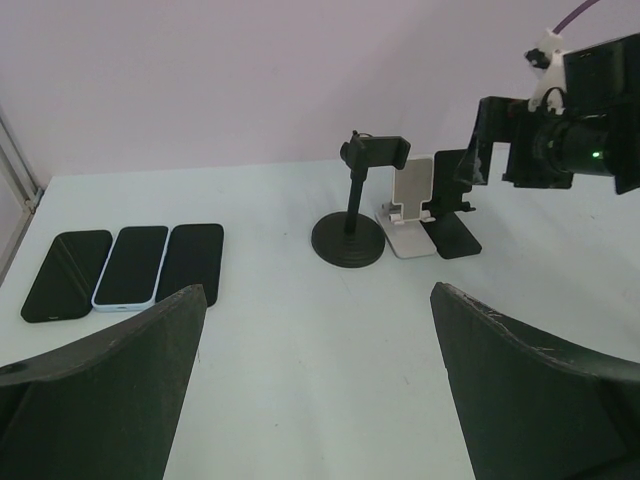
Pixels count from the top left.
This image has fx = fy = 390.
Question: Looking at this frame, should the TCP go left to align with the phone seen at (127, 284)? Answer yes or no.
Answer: yes

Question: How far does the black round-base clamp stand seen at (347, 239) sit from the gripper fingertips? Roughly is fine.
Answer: 43 cm

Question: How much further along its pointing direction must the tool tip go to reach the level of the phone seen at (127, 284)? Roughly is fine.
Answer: 19 cm

